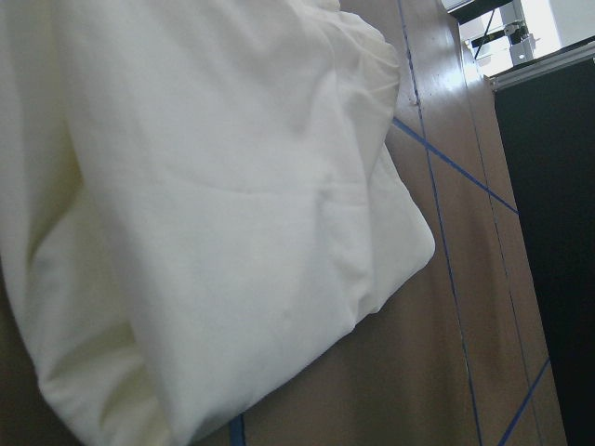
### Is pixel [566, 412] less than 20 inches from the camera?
no

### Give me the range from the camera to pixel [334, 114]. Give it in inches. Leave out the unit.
11.3

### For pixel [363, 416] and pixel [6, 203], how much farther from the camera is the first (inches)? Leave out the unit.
6.2

